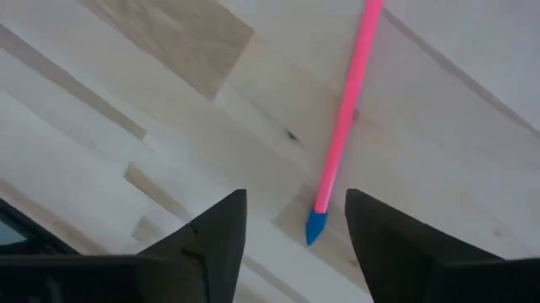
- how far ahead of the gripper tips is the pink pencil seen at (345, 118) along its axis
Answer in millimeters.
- The pink pencil seen at (345, 118): 48 millimeters.
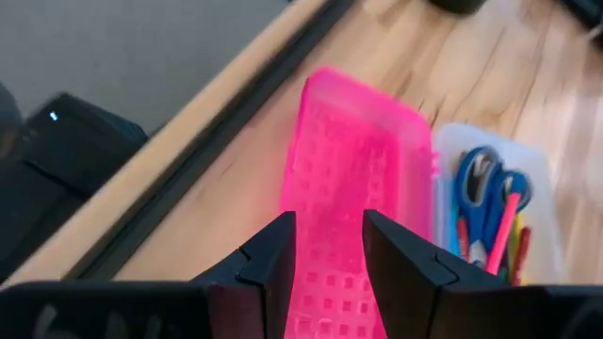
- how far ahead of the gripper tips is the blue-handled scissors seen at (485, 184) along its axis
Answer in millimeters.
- The blue-handled scissors seen at (485, 184): 175 millimeters.
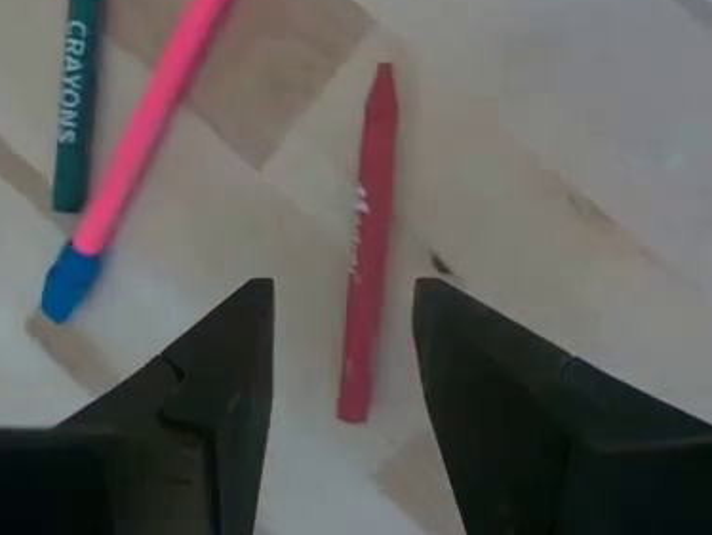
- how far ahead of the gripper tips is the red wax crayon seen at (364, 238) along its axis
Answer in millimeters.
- The red wax crayon seen at (364, 238): 42 millimeters.
